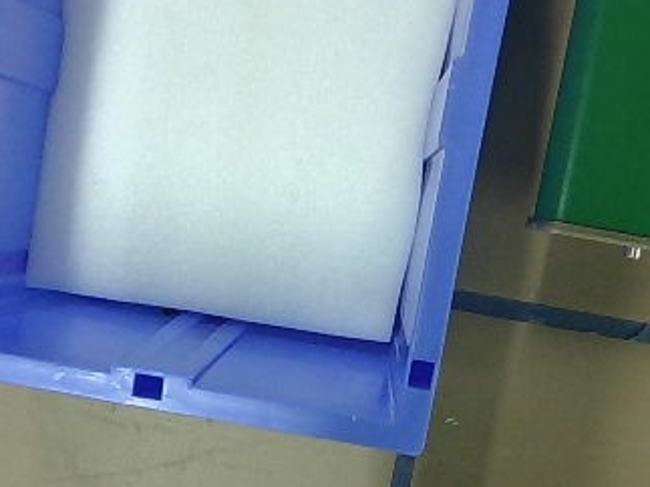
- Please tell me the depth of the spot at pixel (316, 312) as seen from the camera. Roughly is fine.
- around 44 centimetres
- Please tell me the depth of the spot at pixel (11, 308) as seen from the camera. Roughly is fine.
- around 41 centimetres
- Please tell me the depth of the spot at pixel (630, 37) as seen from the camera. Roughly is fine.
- around 38 centimetres
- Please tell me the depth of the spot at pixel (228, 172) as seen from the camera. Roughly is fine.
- around 44 centimetres
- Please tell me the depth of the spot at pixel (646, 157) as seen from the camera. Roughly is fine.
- around 39 centimetres
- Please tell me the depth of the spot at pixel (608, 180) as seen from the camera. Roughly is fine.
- around 39 centimetres
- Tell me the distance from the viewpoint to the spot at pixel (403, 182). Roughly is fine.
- around 43 centimetres
